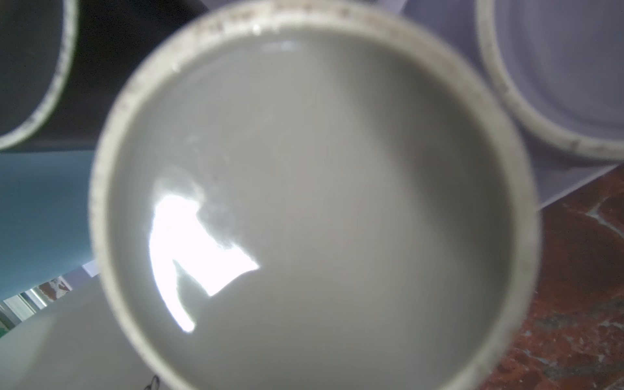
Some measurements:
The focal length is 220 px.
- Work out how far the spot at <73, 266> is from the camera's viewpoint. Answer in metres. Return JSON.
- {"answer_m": 0.148}
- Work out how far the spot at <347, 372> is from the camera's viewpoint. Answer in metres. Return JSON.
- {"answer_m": 0.051}
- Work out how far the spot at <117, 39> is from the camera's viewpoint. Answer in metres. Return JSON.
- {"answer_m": 0.060}
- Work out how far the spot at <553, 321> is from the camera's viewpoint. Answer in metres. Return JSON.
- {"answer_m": 0.152}
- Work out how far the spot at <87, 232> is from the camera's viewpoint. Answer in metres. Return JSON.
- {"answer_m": 0.141}
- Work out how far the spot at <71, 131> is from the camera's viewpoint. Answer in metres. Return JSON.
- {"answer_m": 0.065}
